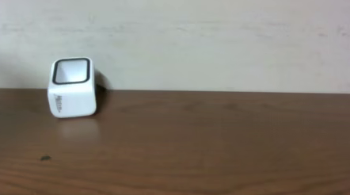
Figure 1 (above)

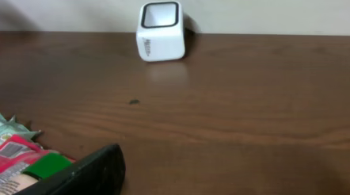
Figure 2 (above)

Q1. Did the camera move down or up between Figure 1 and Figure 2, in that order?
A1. down

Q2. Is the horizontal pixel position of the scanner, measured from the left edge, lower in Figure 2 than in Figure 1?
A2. no

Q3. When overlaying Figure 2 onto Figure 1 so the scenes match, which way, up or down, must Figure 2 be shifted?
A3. down

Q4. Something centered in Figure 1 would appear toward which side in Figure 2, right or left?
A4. right

